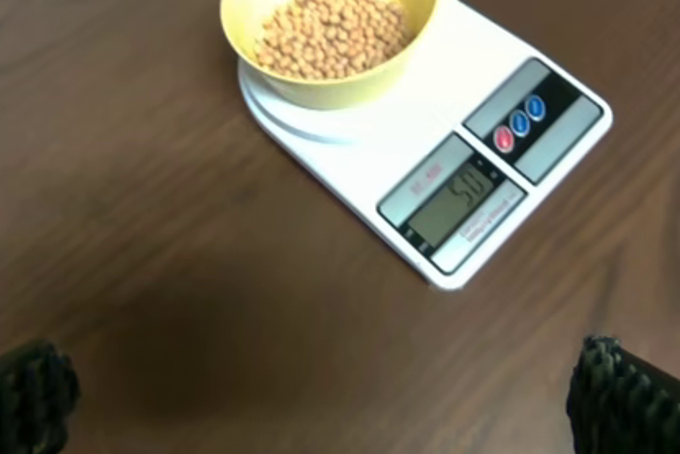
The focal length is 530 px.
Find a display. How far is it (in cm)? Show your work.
Position in the image: (466, 189)
Edges: (421, 235), (482, 173)
Span in pixels = sqrt((482 - 421)^2 + (235 - 173)^2) = 87 px
Actual span ≈ 5.0 cm
Distance from the camera = focal length * actual span / span in pixels = 530 * 5.0 / 87 = 30.5 cm
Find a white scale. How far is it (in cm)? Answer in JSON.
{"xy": [444, 159], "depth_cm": 30.3}
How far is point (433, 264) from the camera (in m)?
0.281
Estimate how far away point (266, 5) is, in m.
0.322
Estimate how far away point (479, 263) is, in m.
0.281
